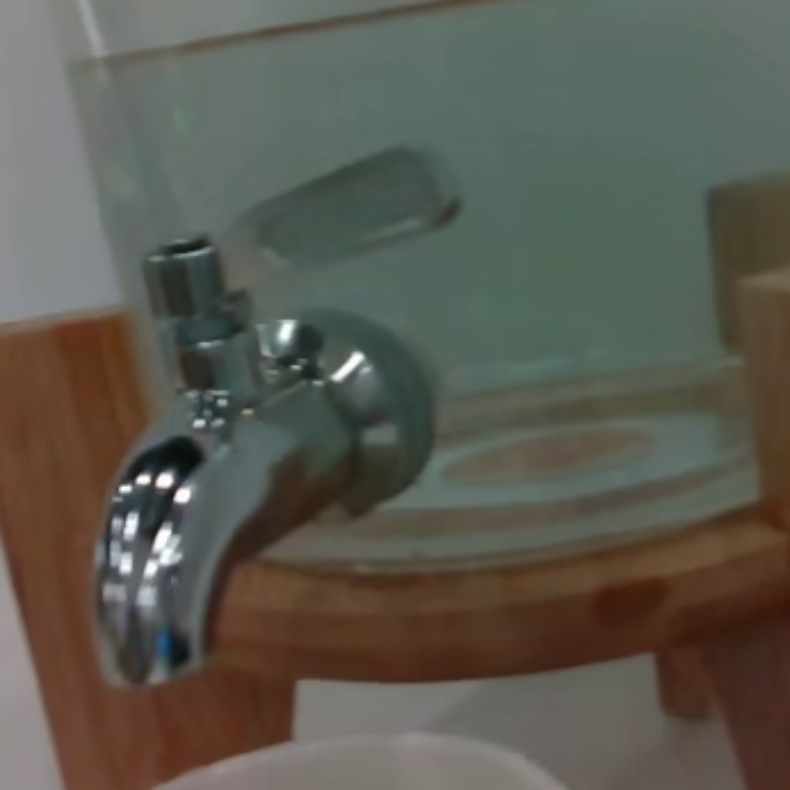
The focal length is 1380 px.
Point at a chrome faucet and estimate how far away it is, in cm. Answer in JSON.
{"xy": [227, 485], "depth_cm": 18.9}
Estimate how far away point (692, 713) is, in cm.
36.5
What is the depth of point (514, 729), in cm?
37.7
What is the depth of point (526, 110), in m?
0.22
